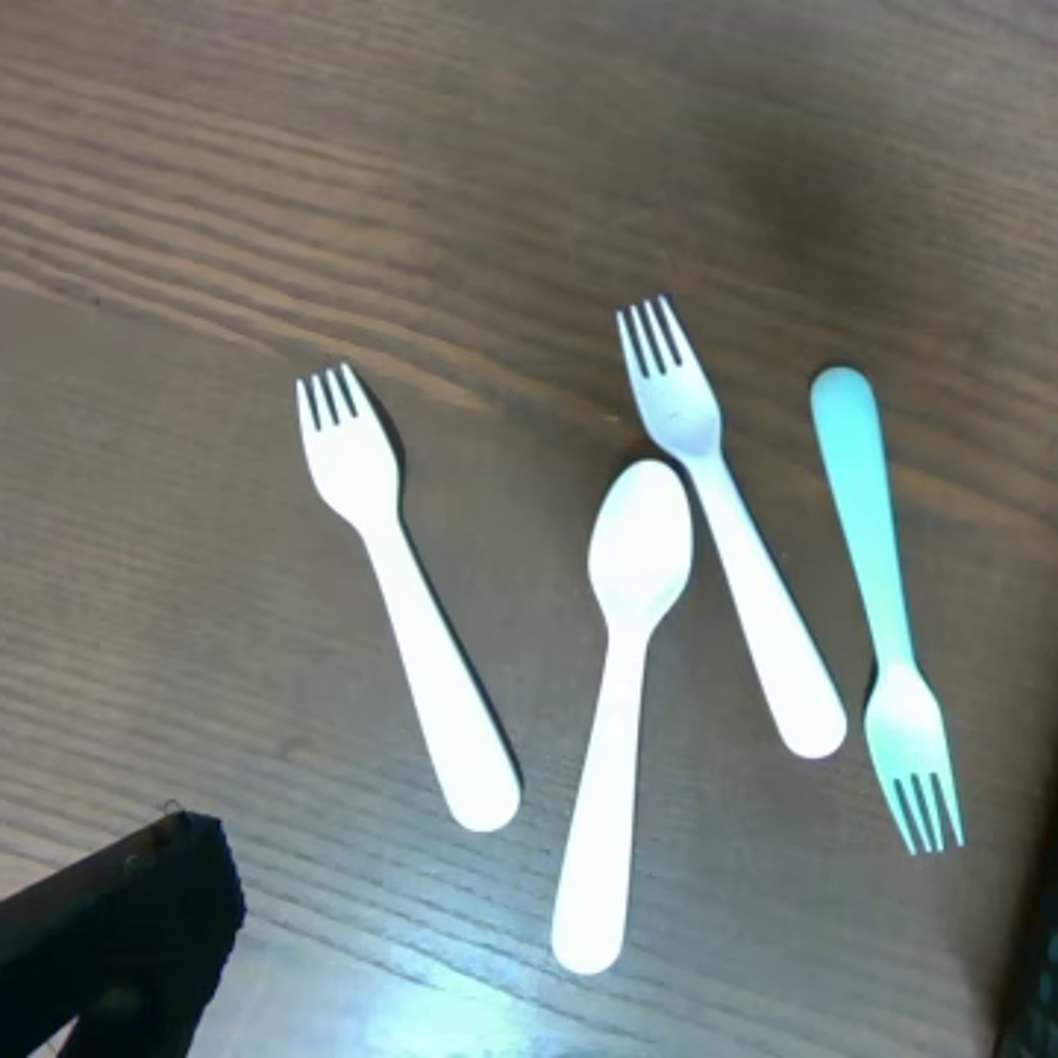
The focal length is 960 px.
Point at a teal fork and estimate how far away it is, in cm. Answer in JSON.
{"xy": [889, 624], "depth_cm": 31.8}
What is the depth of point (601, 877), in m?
0.30
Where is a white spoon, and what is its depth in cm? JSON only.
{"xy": [624, 706], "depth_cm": 30.9}
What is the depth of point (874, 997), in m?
0.30
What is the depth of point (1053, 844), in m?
0.31
